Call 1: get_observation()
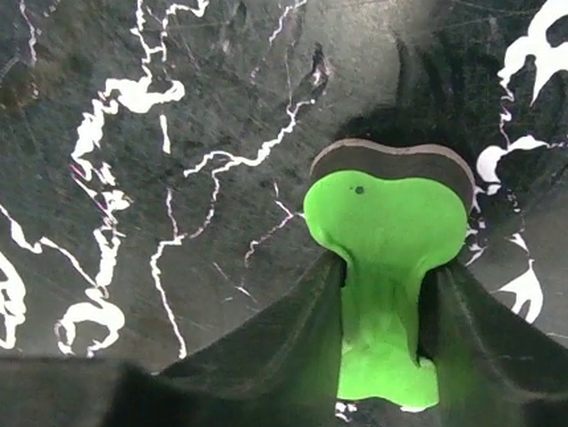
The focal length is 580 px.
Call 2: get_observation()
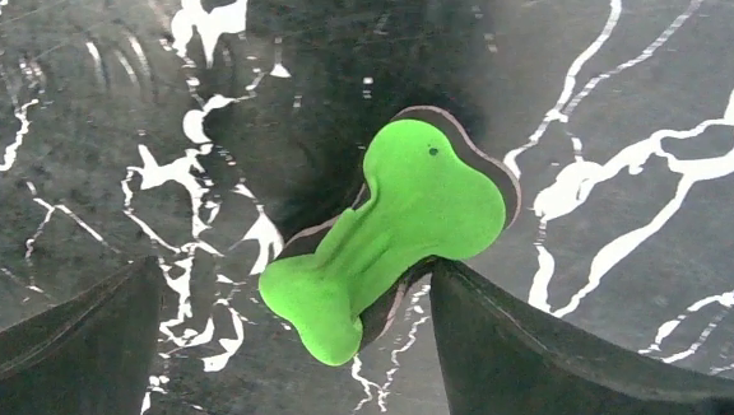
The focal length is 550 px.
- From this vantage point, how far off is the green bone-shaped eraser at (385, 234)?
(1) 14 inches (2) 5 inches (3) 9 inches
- (2)
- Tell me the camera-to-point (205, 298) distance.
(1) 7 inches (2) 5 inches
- (1)
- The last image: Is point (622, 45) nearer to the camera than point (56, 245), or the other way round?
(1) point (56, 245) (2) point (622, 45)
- (2)
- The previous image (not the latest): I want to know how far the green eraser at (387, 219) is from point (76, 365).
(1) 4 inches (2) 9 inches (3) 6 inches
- (1)
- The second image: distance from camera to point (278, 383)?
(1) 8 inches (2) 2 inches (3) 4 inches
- (1)
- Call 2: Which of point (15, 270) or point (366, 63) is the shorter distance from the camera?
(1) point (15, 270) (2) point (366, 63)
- (2)
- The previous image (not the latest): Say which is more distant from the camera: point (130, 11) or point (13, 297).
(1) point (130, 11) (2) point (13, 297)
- (2)
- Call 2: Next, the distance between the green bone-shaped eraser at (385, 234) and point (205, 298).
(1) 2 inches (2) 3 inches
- (2)
